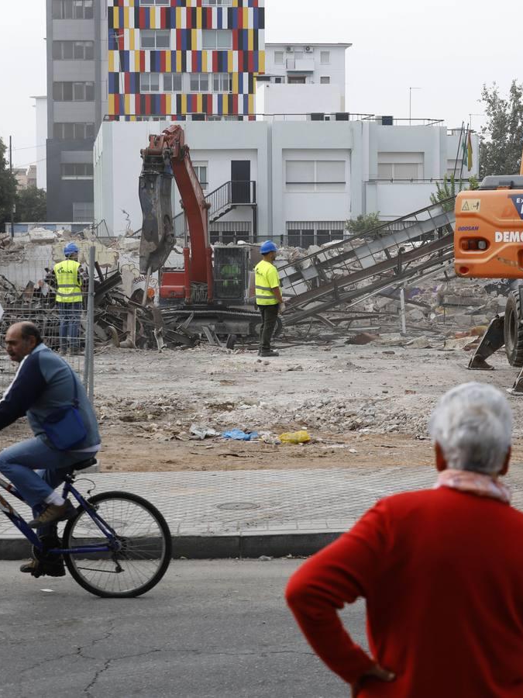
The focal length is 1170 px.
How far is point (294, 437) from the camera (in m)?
12.562
